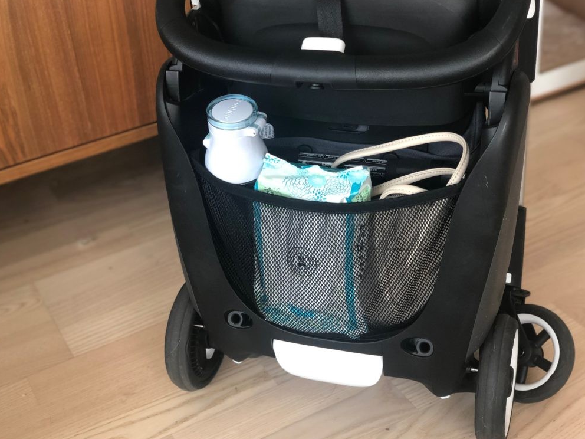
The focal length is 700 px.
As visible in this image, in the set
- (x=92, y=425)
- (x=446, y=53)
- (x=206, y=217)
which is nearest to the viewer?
(x=446, y=53)

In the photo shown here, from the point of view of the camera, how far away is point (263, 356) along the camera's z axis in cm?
104

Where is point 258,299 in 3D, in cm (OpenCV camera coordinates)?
(-4, 10, 84)

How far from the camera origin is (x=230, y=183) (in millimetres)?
747

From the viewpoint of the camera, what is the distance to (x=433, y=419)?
3.06 ft

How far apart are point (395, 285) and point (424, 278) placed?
0.03m

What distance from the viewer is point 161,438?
36.6 inches

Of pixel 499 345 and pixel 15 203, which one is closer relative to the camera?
pixel 499 345

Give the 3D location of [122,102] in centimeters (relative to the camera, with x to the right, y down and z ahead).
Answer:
(-28, -19, 116)

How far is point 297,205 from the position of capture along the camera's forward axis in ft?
2.35

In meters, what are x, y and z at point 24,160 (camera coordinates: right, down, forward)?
(-0.43, -0.09, 1.13)

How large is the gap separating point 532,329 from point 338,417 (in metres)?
0.29

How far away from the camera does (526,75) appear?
2.60 ft

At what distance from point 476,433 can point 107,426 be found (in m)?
0.48

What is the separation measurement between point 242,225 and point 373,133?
19 cm

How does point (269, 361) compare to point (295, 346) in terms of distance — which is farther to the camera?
point (269, 361)

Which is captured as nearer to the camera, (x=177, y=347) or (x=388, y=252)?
(x=388, y=252)

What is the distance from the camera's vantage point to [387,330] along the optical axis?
814 mm

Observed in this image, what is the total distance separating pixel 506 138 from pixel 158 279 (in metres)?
0.69

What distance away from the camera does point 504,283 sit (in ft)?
2.70

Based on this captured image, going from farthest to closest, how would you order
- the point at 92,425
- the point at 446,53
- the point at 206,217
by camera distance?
the point at 92,425 > the point at 206,217 > the point at 446,53

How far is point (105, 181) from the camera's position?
1410mm

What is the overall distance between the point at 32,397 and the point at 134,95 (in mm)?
500
